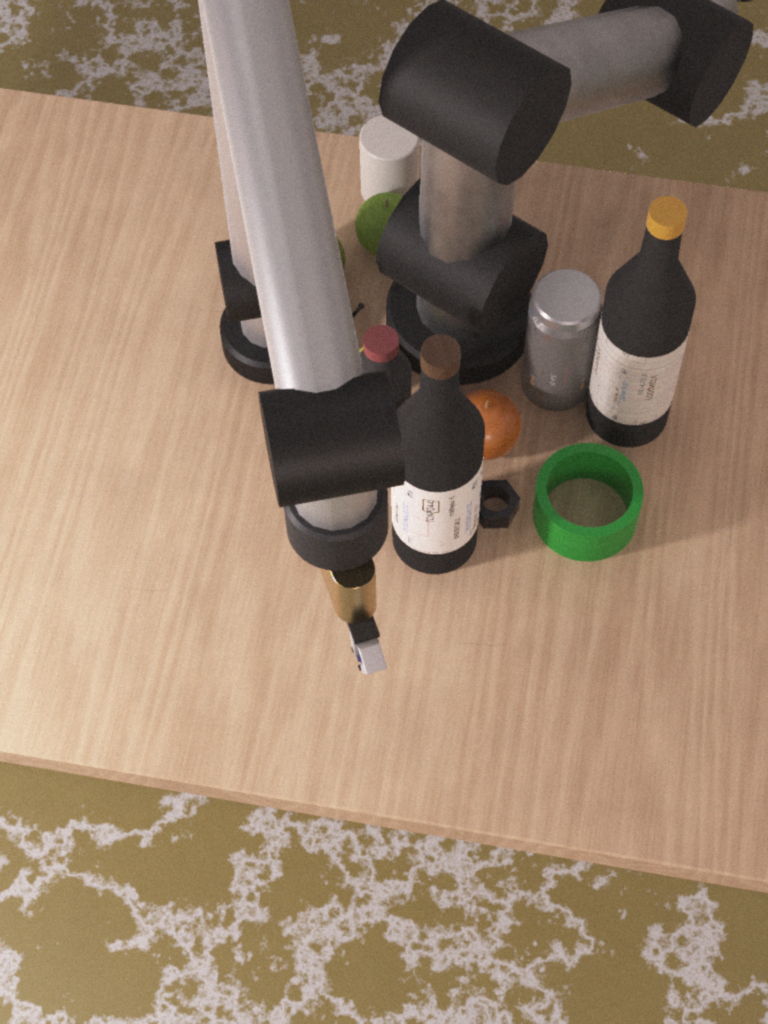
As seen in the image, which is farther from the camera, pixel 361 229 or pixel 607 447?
pixel 361 229

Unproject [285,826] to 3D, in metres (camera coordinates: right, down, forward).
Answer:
(-0.116, 0.369, 2.143)

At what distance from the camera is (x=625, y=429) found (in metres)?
1.650

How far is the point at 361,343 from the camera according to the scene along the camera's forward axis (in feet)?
5.687

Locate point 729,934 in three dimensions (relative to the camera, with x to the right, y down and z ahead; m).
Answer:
(0.393, 0.481, 2.077)

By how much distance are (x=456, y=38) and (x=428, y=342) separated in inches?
9.73

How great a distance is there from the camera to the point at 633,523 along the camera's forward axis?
159.7 centimetres

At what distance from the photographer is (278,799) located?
152.2cm

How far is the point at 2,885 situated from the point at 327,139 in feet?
3.064

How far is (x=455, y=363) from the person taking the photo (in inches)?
53.79

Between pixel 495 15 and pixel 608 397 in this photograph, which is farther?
pixel 495 15

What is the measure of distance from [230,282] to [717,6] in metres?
0.503

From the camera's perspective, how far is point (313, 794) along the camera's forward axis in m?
1.520

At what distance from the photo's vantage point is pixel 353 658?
157.9cm

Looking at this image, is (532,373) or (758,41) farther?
(758,41)

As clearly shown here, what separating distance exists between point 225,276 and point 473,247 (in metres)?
0.219

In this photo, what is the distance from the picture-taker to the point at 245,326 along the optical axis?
1679 mm
